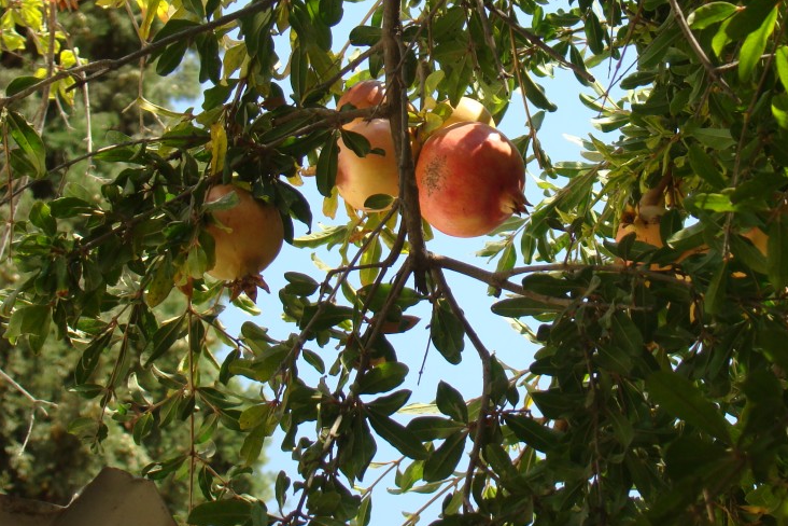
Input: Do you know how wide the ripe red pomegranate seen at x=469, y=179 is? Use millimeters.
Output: Roughly 84 millimeters
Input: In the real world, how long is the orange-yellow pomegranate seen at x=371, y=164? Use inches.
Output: Roughly 4 inches
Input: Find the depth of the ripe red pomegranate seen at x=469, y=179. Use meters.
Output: Roughly 1.10 meters
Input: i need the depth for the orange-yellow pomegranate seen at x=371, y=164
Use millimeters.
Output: Roughly 1118 millimeters
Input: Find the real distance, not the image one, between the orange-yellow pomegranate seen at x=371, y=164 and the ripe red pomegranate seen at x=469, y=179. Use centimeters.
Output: Roughly 8 centimeters
